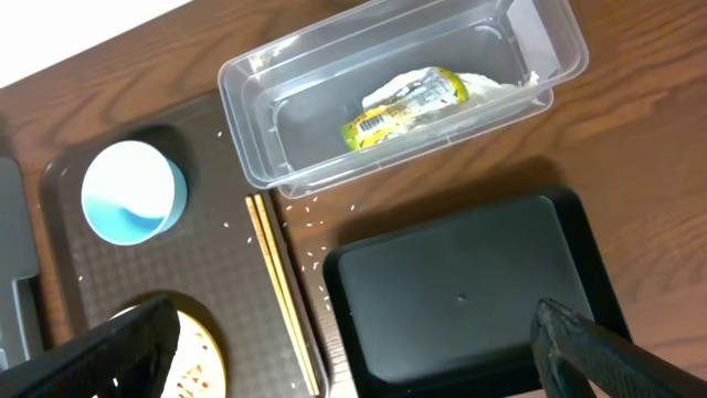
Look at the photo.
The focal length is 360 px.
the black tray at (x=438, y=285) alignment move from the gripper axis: right: 9.5 centimetres, then down: 18.2 centimetres
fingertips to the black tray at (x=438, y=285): 32.3 centimetres
